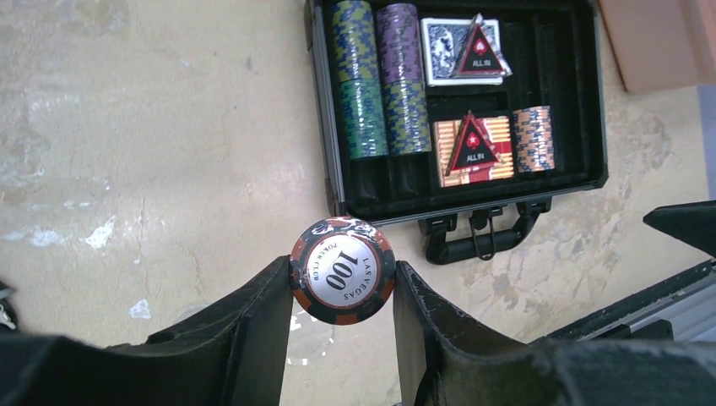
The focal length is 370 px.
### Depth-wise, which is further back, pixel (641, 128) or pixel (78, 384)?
Pixel (641, 128)

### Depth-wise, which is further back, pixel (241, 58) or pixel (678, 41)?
Pixel (678, 41)

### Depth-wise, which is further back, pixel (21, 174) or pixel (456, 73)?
Pixel (456, 73)

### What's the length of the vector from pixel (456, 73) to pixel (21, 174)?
38.1 cm

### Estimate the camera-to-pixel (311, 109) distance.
34.9 cm

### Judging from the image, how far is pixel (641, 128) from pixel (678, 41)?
13.2 cm

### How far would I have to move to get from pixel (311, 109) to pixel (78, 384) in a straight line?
33.7 cm

